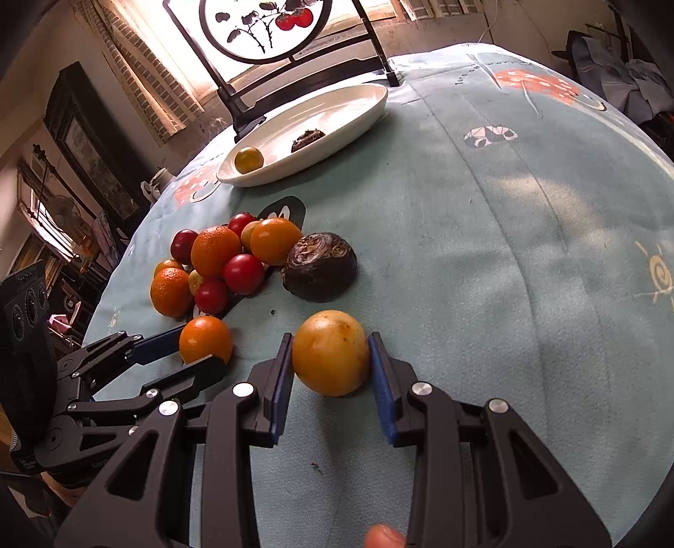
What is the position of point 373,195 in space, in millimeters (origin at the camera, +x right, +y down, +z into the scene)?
(30, -60, 189)

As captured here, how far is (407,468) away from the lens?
8.0 centimetres

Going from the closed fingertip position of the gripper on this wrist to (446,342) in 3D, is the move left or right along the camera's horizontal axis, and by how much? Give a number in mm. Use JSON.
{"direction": "right", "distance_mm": 49}

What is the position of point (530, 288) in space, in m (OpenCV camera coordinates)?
(0.093, 0.006, 0.097)

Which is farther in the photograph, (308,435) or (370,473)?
(308,435)

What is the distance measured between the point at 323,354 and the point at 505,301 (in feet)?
0.281

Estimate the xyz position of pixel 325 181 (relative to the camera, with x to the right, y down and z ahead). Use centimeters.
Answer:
(-0.8, -8.8, 23.4)

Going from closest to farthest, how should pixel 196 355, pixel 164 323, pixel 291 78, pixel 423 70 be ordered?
1. pixel 196 355
2. pixel 164 323
3. pixel 423 70
4. pixel 291 78

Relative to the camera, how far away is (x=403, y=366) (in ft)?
0.306

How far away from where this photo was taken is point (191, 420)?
65mm

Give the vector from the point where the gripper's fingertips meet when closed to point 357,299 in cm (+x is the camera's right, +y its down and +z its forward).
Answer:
(1.2, -2.3, 1.6)

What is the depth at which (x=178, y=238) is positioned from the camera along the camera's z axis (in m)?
0.247

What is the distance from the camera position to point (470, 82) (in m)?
0.239

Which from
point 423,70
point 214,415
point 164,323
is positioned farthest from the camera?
point 423,70

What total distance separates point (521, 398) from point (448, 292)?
2.47 inches

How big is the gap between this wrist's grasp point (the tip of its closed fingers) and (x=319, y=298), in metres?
0.035

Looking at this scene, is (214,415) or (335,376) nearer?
(214,415)

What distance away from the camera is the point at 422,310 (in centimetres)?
12.0

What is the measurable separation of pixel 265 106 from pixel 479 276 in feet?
1.873

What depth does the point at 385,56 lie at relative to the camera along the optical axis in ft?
1.154

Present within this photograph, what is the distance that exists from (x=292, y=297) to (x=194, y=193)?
359 mm

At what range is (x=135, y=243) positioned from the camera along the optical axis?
0.415 m

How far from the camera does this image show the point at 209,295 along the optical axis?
0.597 ft

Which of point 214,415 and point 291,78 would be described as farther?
point 291,78

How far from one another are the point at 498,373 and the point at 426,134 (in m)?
0.212

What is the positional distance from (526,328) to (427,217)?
0.090 metres

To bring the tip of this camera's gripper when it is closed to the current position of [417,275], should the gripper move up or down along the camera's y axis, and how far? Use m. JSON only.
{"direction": "up", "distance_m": 0.036}
